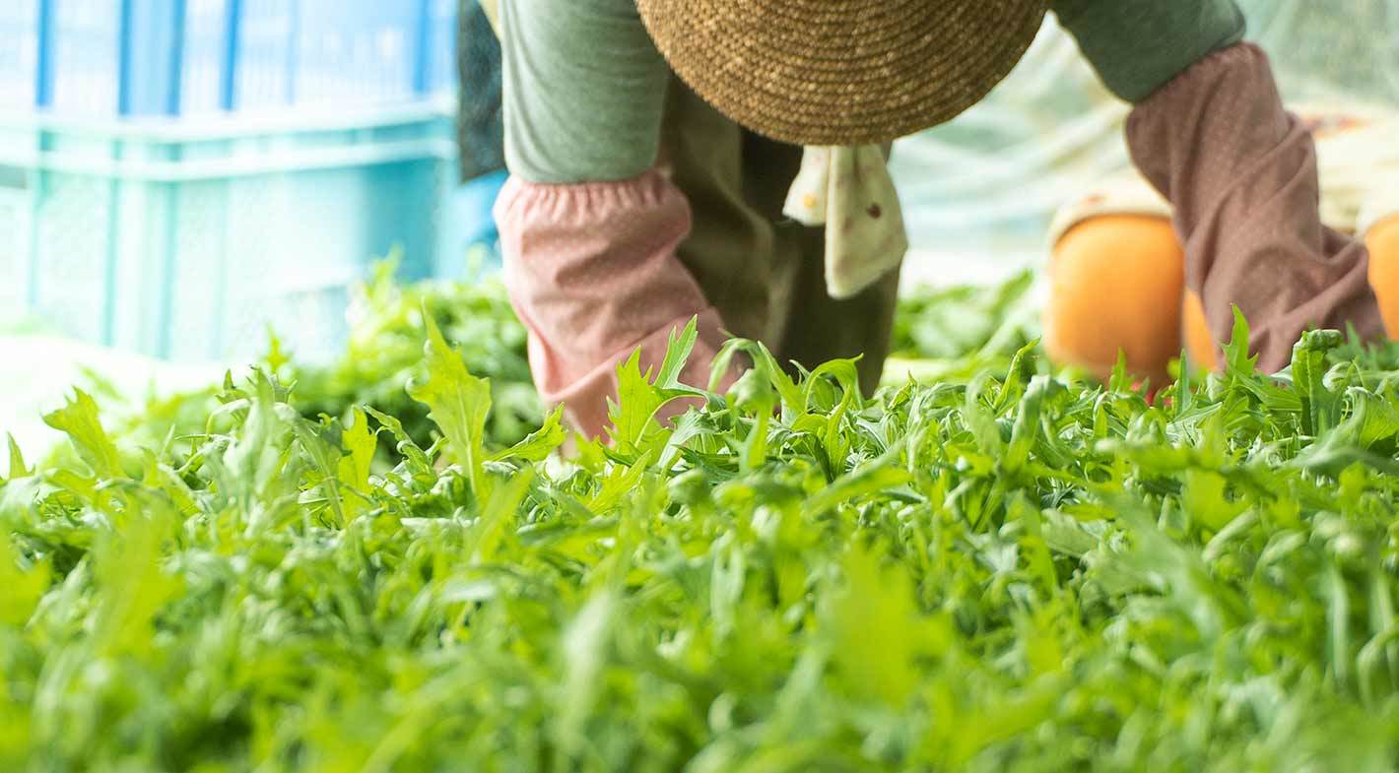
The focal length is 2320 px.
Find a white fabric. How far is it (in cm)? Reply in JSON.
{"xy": [851, 214], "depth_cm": 211.2}
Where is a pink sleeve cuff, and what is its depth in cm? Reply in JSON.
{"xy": [1251, 206], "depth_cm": 196.7}
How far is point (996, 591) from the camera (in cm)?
119.5
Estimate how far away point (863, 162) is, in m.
2.111
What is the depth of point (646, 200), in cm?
193.6
